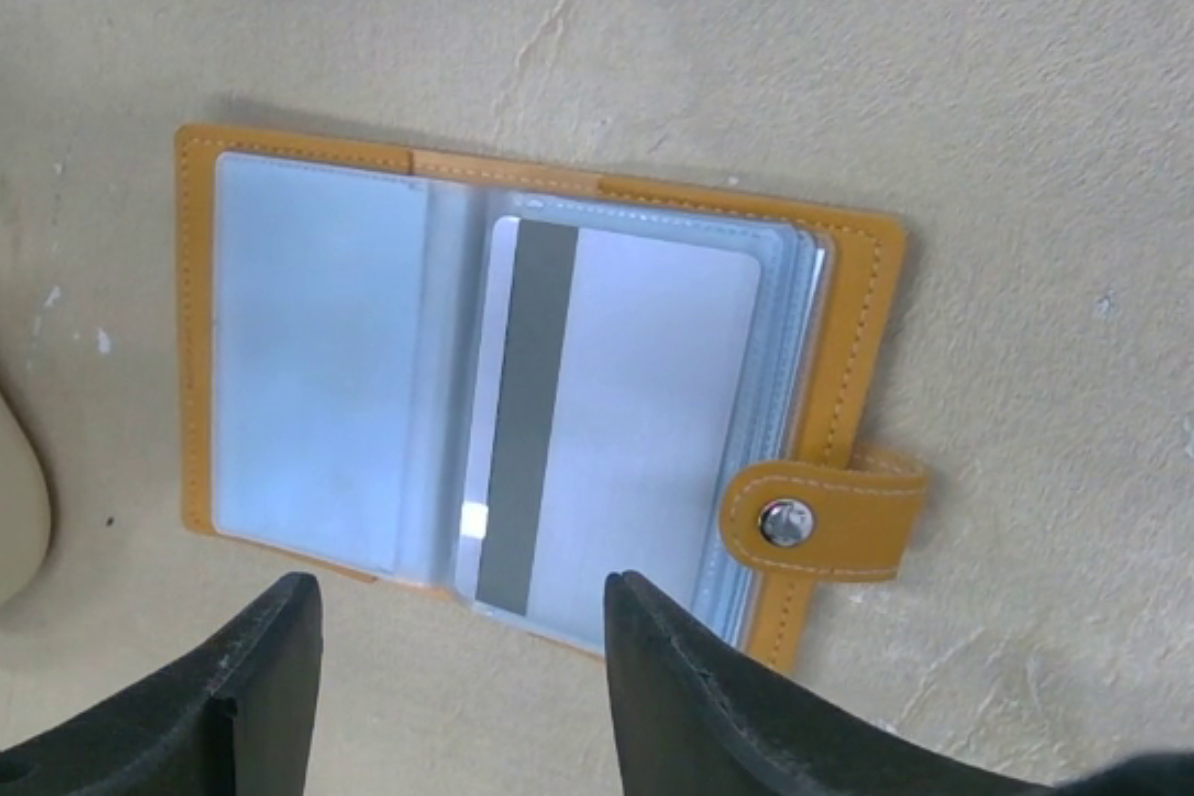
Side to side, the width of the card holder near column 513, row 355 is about 0.10 meters.
